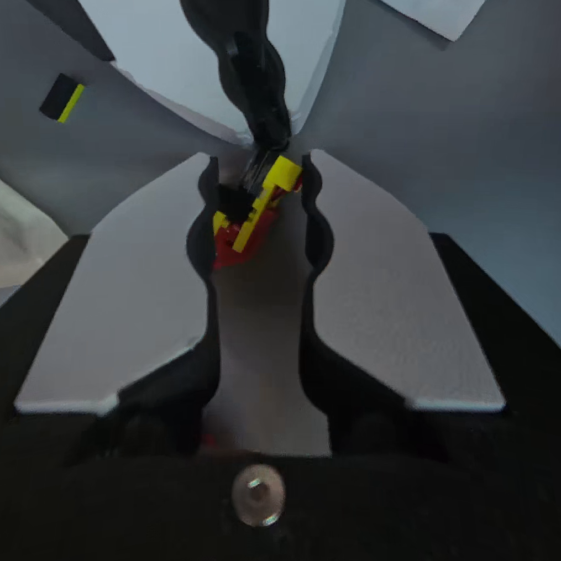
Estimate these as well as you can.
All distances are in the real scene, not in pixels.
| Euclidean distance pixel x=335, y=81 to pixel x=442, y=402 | 0.12 metres. |
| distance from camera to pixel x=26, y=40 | 0.15 metres. |
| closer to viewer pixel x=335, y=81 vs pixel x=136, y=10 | Pixel x=136, y=10. |
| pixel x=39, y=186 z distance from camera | 0.16 metres. |
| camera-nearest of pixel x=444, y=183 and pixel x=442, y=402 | Pixel x=442, y=402. |
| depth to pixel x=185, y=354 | 0.07 metres. |
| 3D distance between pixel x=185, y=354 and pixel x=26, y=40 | 0.15 metres. |
